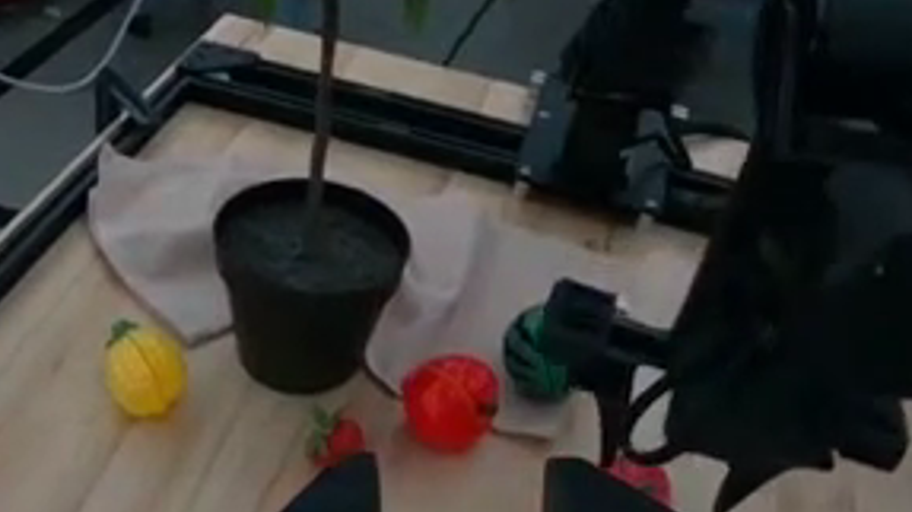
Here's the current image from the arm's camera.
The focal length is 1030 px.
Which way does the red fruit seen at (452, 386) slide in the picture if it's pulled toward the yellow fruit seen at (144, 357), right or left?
left
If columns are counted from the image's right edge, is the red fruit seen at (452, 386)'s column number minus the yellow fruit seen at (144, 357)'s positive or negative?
negative
